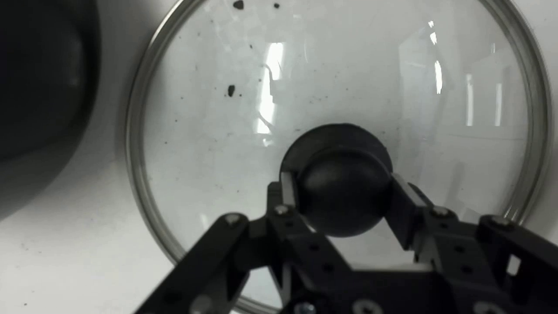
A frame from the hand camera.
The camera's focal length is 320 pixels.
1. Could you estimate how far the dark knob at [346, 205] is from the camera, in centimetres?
15.2 cm
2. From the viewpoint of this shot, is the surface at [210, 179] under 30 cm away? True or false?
True
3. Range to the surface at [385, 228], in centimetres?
21.6 cm
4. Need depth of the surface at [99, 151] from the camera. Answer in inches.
8.6 in
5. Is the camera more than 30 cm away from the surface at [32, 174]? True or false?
False
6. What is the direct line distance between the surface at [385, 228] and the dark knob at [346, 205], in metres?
0.079 m
